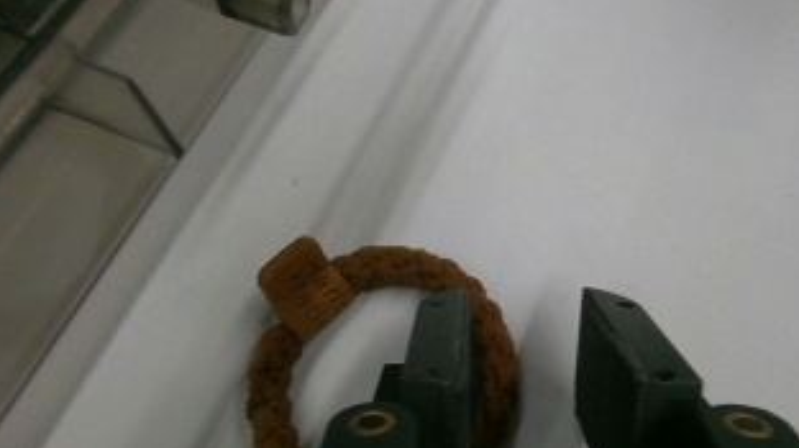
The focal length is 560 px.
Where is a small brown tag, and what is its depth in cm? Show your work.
Position in the image: (300, 280)
Opposite edges: (277, 254), (328, 318)
Size in the image = sqrt((328 - 277)**2 + (318 - 254)**2) = 82 px
True size ~ 1.6 cm
Distance from the camera = focal length * true size / size in the image = 560 * 1.6 / 82 = 10.9 cm
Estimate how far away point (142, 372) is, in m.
0.111
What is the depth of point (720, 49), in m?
0.145
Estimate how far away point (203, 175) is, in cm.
12.6
